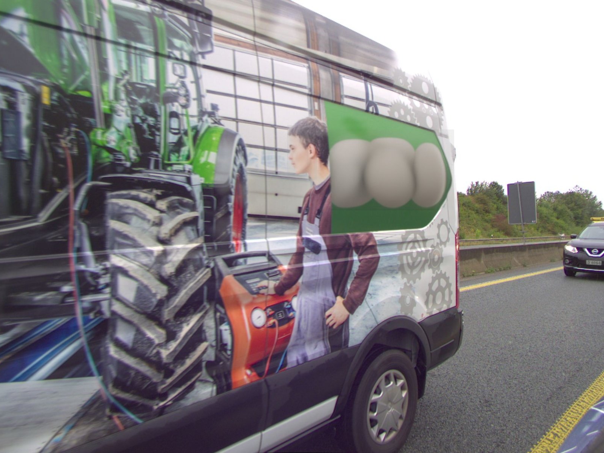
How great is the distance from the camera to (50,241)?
1173 mm

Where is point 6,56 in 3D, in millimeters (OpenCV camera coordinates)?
(-899, -497, 1134)

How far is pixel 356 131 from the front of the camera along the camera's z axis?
2.05 metres

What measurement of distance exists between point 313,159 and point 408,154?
2.91 feet

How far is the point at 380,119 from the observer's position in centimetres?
242

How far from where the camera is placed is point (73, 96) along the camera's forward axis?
3.89 ft

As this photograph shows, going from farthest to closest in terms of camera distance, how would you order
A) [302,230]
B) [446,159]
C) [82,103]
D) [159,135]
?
[446,159]
[302,230]
[159,135]
[82,103]

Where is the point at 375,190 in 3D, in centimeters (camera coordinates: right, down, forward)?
(42, -20, 216)

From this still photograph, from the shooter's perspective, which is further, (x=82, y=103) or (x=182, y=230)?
(x=182, y=230)

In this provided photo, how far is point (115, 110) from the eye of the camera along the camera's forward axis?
138cm

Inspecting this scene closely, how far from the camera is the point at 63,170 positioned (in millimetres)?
1161

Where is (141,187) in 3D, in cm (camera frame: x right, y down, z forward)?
(-61, -14, 142)

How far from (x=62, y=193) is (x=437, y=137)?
253 centimetres

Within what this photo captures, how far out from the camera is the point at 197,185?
59.1 inches

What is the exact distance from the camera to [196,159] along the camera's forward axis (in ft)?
5.04

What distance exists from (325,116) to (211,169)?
0.91 metres

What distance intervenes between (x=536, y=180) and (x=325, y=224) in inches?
787

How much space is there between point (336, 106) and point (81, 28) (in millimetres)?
1135

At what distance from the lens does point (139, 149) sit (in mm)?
1318

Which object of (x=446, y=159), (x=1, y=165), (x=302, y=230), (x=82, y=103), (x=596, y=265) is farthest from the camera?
(x=596, y=265)

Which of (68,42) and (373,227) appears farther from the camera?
(373,227)

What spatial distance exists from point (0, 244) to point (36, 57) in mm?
585

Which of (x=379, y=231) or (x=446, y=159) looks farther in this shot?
(x=446, y=159)
